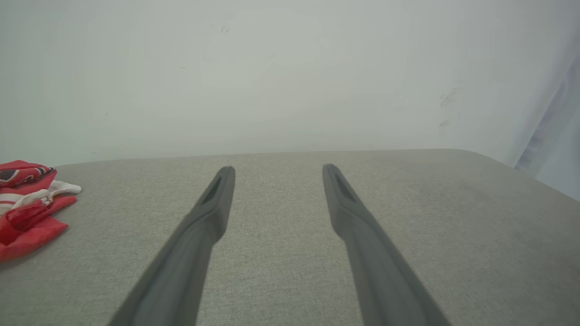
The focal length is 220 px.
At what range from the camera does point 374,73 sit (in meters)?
0.647

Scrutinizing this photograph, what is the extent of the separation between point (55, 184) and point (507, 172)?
87.8 centimetres

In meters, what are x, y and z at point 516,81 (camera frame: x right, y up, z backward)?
(0.830, 0.271, -0.765)

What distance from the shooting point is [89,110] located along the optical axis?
0.540 metres

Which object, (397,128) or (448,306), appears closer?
(448,306)

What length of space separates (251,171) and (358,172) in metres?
0.202

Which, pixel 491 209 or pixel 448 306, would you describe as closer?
pixel 448 306

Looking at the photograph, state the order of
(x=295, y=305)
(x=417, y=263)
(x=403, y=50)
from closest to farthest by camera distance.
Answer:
(x=295, y=305) < (x=417, y=263) < (x=403, y=50)

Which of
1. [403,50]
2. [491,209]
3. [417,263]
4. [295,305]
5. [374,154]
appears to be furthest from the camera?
[403,50]

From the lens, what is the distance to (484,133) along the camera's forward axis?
84.0 centimetres

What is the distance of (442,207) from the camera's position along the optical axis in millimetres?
339

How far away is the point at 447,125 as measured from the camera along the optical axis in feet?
2.571

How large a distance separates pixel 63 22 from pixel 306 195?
0.641m

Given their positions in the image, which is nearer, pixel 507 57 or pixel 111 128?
pixel 111 128

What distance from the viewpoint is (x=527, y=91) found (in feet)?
2.616

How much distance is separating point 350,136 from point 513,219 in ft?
1.477

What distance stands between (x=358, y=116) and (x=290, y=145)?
232 millimetres

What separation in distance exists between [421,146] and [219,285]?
0.821 metres

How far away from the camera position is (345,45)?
1.960ft

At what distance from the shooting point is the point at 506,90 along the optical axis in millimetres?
775

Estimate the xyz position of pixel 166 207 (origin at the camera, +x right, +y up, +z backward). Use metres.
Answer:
(-0.169, -0.071, -0.301)

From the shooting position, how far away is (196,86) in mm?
567

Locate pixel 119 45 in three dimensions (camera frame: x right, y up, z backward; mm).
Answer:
(-392, 254, -496)
